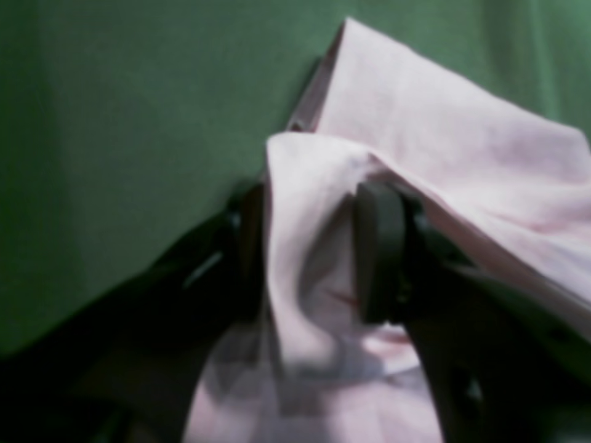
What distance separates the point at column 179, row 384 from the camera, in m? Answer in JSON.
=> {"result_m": 0.075}
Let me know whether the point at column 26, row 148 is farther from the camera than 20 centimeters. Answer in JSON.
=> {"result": false}
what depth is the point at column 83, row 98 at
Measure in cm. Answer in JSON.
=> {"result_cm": 12.2}
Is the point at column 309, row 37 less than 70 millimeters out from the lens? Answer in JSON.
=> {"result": false}
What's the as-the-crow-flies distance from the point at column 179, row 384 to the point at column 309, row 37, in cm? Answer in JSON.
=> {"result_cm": 13.1}
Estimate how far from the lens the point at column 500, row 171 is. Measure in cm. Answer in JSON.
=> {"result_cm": 13.7}
